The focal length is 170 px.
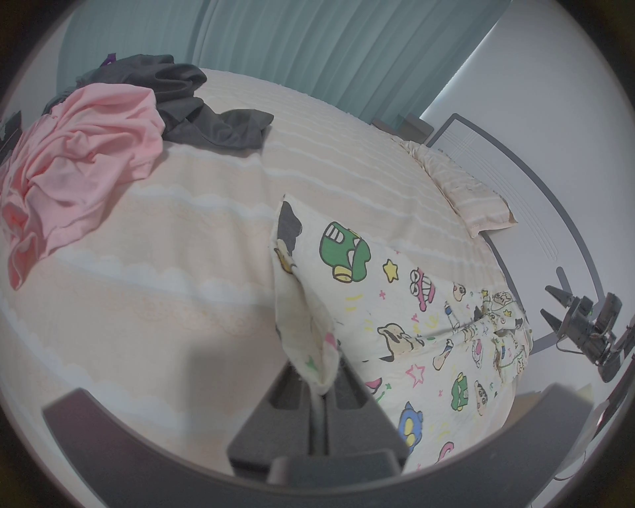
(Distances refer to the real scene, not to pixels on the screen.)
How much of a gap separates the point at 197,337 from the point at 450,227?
55.4 centimetres

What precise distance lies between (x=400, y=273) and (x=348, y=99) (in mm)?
1445

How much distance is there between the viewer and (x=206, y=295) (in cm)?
9.3

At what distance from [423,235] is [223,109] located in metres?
0.441

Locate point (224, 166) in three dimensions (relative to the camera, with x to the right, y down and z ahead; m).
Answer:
(-0.099, -0.094, 0.158)

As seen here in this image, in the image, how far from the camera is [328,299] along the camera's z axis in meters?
0.122

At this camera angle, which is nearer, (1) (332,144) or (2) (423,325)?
(2) (423,325)

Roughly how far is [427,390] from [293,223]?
191 millimetres

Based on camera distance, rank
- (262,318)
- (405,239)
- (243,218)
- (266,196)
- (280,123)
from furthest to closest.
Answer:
1. (280,123)
2. (405,239)
3. (266,196)
4. (243,218)
5. (262,318)

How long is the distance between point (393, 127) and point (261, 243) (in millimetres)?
1781

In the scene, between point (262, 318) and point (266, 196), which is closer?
point (262, 318)

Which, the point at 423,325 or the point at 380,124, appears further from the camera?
the point at 380,124

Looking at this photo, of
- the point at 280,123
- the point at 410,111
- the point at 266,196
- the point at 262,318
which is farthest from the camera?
the point at 410,111

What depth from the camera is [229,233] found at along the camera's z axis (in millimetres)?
121

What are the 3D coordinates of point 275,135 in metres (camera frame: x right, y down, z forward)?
(-0.069, -0.199, 0.247)

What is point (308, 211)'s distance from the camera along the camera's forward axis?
0.510ft

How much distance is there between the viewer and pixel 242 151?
18.3 centimetres

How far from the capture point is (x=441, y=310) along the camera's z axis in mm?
171

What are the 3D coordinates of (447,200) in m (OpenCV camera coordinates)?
(0.533, -0.220, 0.579)

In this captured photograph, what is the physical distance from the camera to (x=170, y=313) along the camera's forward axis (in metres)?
0.078

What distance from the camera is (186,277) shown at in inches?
3.63

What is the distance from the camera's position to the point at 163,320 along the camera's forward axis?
74mm

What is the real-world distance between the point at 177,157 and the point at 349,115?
96.8cm
